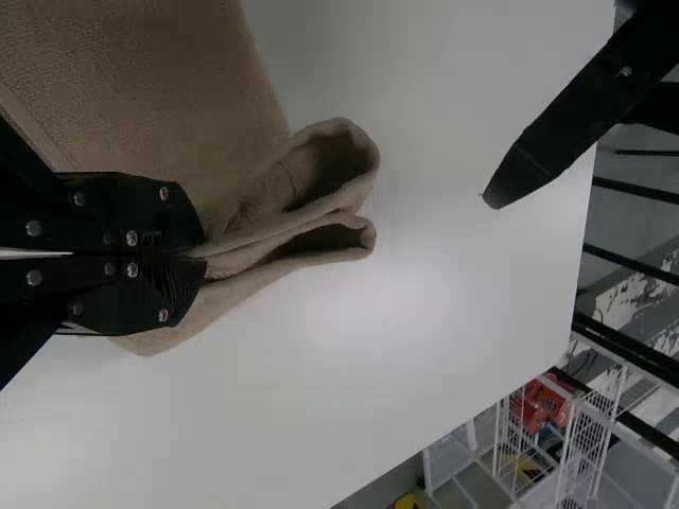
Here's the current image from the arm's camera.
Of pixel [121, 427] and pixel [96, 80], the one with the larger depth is pixel [121, 427].
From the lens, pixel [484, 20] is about 409 millimeters away.
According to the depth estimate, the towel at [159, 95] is 280 millimeters from the camera.
